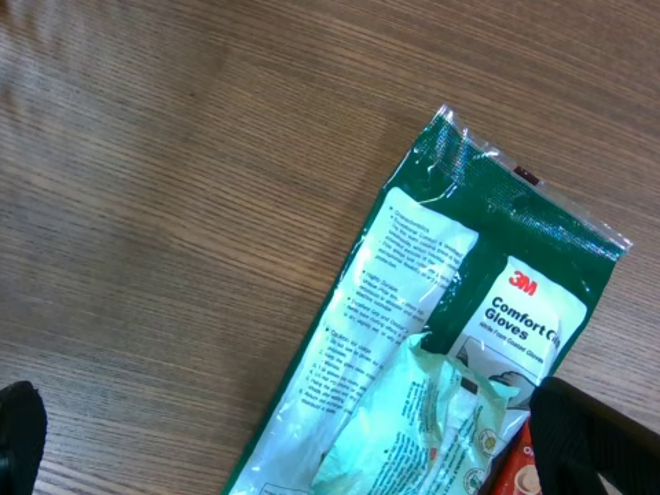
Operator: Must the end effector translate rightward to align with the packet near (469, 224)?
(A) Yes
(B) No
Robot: (A) Yes
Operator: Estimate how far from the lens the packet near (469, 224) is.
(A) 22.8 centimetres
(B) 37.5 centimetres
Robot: (A) 22.8 centimetres
